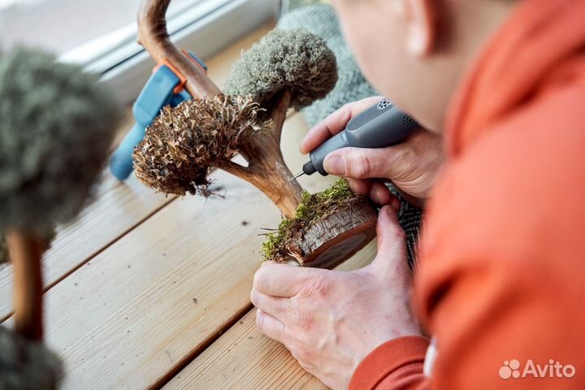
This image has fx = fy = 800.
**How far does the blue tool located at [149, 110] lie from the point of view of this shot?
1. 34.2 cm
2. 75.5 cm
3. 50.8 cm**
2

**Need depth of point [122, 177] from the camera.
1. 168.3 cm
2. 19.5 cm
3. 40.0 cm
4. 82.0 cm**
4

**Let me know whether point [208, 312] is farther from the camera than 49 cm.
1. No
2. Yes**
2

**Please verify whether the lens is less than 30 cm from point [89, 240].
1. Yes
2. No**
2

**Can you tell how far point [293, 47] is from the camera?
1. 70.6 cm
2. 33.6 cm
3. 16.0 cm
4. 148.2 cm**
1

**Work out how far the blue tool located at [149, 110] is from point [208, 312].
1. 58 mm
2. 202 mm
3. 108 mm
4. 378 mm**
2

